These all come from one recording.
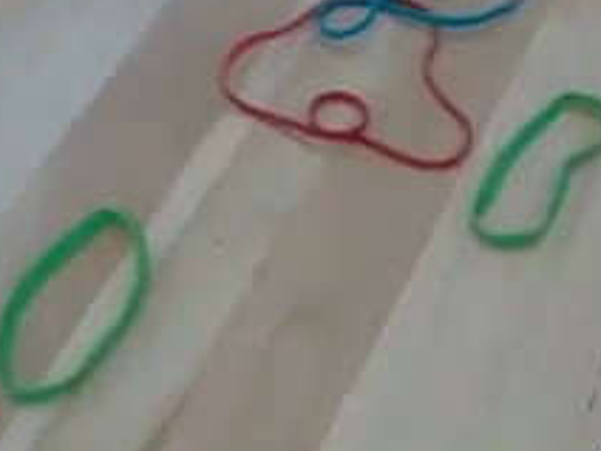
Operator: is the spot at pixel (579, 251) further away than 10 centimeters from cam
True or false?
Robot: true
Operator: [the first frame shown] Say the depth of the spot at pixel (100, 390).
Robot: about 31.6 centimeters
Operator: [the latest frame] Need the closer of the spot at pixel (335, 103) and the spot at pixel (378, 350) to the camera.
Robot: the spot at pixel (378, 350)
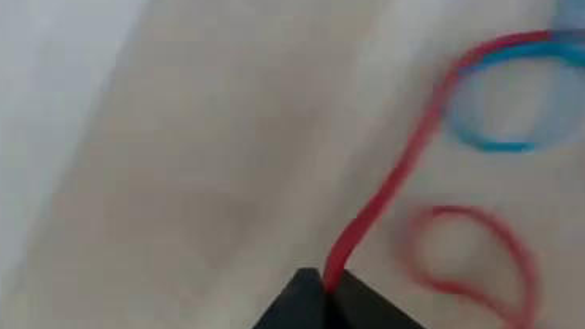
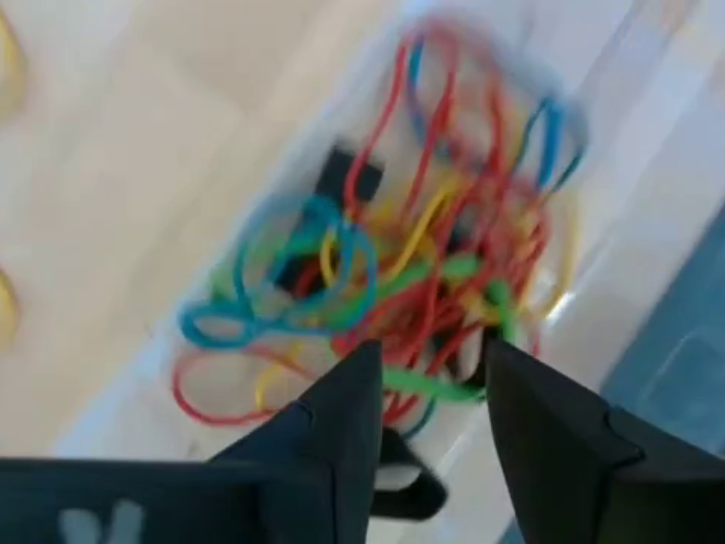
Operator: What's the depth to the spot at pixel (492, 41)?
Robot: about 17.6 centimeters
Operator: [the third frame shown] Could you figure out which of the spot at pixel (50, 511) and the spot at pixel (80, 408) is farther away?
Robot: the spot at pixel (80, 408)
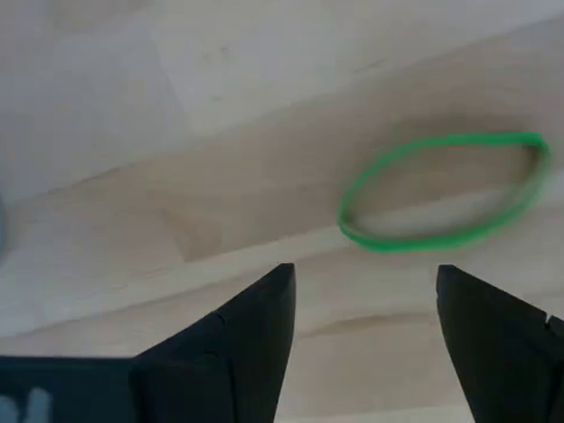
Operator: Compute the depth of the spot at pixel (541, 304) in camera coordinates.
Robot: about 13.2 centimeters
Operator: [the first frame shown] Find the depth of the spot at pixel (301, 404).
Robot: about 30.1 centimeters
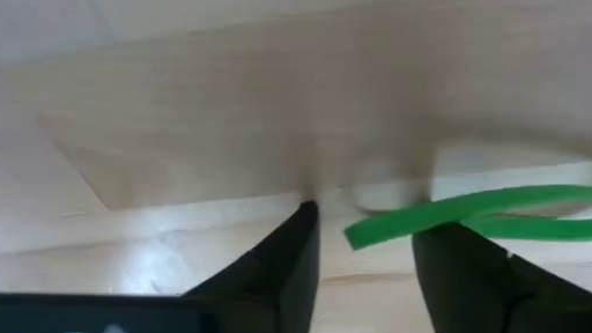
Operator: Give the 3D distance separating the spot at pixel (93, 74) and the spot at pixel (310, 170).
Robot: about 4.9 centimeters
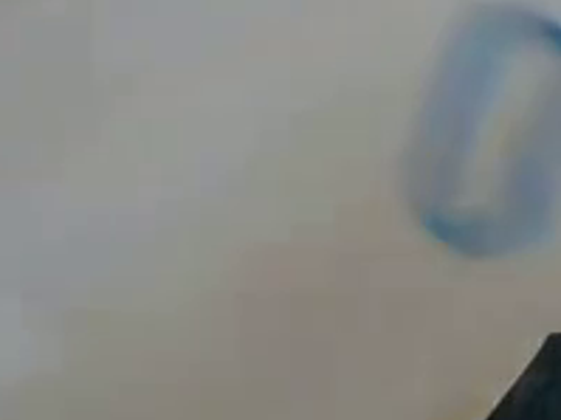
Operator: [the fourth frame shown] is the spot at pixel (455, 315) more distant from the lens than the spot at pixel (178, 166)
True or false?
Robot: false
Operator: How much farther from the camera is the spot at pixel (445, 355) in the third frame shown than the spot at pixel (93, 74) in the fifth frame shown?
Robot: 10.1 centimeters
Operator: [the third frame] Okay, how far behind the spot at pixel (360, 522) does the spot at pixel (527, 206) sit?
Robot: about 10.8 centimeters
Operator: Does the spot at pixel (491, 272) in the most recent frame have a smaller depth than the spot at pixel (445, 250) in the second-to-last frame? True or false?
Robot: false
